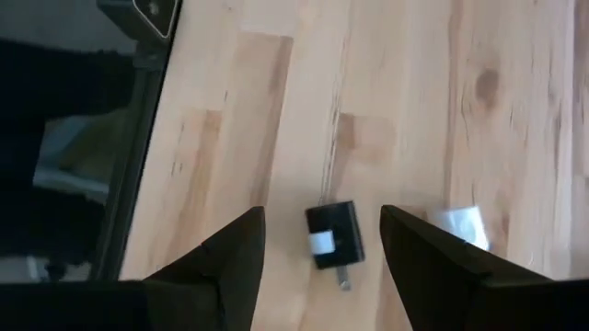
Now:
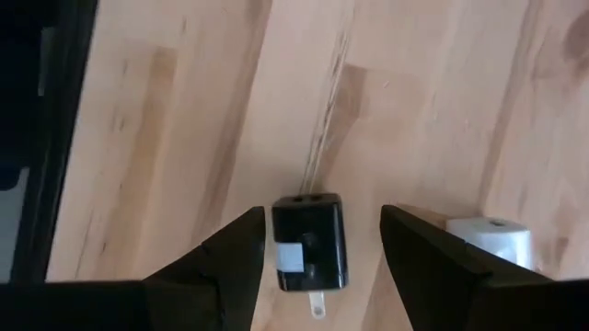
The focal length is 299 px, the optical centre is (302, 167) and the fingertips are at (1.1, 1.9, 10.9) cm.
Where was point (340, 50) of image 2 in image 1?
[335, 105]
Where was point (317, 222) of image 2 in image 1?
[338, 217]
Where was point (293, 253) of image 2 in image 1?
[324, 239]
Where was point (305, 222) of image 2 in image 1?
[330, 218]
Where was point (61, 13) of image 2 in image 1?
[132, 96]
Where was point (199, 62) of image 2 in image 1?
[237, 120]
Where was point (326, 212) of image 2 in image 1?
[344, 210]
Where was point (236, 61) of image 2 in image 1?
[264, 118]
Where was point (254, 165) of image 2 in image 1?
[283, 188]
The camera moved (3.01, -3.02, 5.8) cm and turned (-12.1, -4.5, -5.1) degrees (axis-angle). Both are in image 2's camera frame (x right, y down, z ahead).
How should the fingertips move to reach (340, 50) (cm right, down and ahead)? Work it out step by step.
Same point in image 1: (335, 105)
Lens distortion: small
Corrected for the turn = (335, 105) rotated by (12.1, 4.5, 5.1) degrees = (371, 38)
Disparity in x = 371 - 340 = 31 px
Pixels from centre = 371 - 302 = 69 px
Depth = (focal length × move right - pixels from centre × move ahead) / disparity = (299 × 3.01 - 69 × 5.8) / 31 = (899.99 - 400.2) / 31 = 499.79 / 31 = 16.1 cm
Right of the camera = (x - centre x) × depth / focal length = (340 - 302) × 16.1 / 299 = 2.0 cm
Down from the camera = (y - centre y) × depth / focal length = (50 - 167) × 16.1 / 299 = -6.3 cm
From the fingertips = (right, down, depth) - fingertips = (2.0, -6.3, 16.1) - (1.1, 1.9, 10.9) = (0.9, -8.2, 5.2) cm
Between the fingers? no
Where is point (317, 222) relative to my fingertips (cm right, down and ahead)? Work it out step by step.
Same point in image 1: (338, 217)
Lens distortion: small
Corrected for the turn = (338, 217) rotated by (12.1, 4.5, 5.1) degrees = (360, 158)
Disparity in y = 158 - 222 = -64 px
Pixels from centre = 158 - 167 = -9 px
Depth = (focal length × move down - pixels from centre × move ahead) / disparity = (299 × (-3.02) - (-9) × 5.8) / (-64) = (-902.98 - (-52.2)) / (-64) = -850.78 / (-64) = 13.3 cm
Right of the camera = (x - centre x) × depth / focal length = (317 - 302) × 13.3 / 299 = 0.7 cm
Down from the camera = (y - centre y) × depth / focal length = (222 - 167) × 13.3 / 299 = 2.4 cm
From the fingertips = (right, down, depth) - fingertips = (0.7, 2.4, 13.3) - (1.1, 1.9, 10.9) = (-0.4, 0.5, 2.4) cm
Between the fingers? no
